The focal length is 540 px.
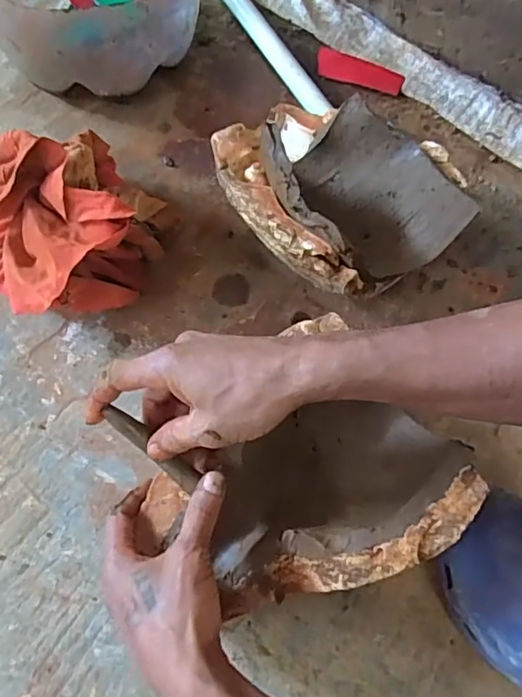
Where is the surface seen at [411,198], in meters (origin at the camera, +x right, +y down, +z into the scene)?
(0.140, -0.142, 0.519)

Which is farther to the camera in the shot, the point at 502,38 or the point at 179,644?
the point at 502,38

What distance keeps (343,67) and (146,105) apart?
0.855 feet

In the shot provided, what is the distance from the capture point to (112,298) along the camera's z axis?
0.48m

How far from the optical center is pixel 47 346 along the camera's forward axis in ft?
1.68

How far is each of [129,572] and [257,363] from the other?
0.16m

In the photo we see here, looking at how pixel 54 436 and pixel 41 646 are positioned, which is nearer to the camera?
pixel 41 646

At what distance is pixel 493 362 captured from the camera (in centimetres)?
31.4

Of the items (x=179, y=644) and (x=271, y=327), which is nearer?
(x=179, y=644)

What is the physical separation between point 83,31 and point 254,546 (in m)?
0.49

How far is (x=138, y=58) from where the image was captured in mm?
547

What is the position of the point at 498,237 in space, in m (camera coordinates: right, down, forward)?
(0.254, -0.120, 0.602)

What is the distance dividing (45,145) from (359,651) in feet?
1.55

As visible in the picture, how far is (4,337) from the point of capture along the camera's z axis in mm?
507

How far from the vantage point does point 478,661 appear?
44.7 centimetres

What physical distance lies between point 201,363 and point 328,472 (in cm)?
18.6

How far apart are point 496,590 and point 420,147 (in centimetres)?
38.3

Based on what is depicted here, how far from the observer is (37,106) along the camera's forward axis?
61.3 centimetres

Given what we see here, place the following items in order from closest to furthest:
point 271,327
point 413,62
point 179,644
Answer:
point 179,644
point 271,327
point 413,62

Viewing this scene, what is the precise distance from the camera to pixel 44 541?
451mm

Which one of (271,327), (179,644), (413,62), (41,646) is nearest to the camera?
(179,644)

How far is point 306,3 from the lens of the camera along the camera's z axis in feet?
2.30

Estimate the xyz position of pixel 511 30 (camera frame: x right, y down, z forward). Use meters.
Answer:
(0.267, -0.340, 0.594)
